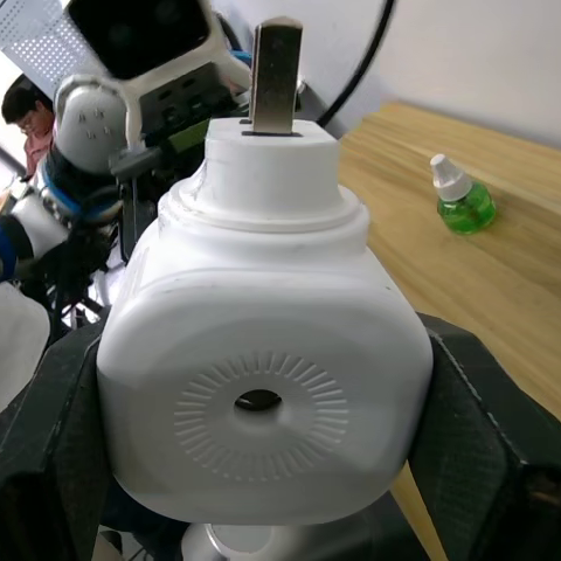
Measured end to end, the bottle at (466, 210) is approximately 0.08 metres.
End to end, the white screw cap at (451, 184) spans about 0.04 metres.
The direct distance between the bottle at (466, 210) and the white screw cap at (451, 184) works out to 0.03 metres.
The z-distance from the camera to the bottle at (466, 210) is 0.43 metres.
